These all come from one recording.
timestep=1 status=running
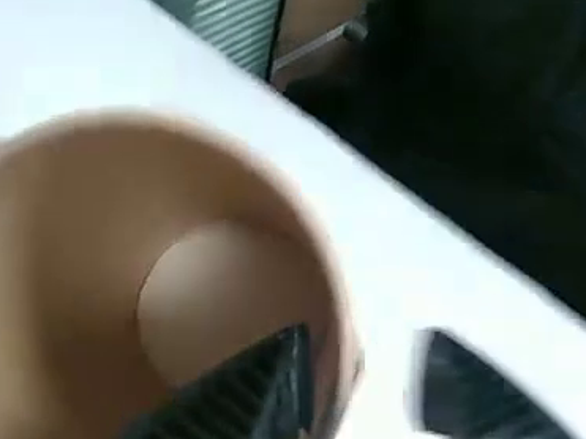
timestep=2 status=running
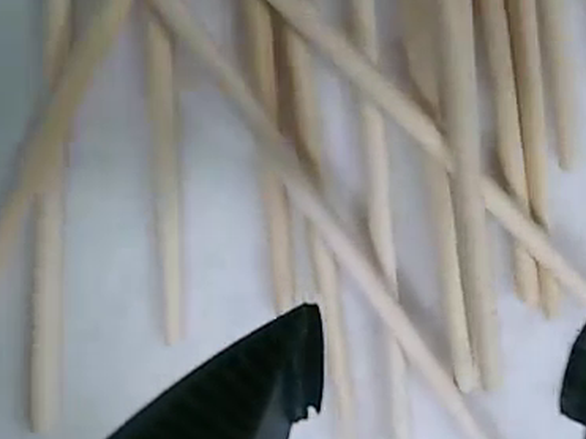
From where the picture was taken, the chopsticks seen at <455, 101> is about 15.9 cm away.
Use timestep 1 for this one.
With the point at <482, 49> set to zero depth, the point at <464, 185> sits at 10.7 cm.
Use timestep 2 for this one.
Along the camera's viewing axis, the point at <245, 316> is 17.2 cm out.
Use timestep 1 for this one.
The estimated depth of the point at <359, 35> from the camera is 76.9 cm.
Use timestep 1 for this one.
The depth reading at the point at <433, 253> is 44.8 cm.
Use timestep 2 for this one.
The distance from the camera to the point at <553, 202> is 16.8 cm.
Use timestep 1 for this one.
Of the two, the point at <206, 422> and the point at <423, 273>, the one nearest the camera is the point at <206, 422>.
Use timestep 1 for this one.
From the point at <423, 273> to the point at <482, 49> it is 24.7 cm.
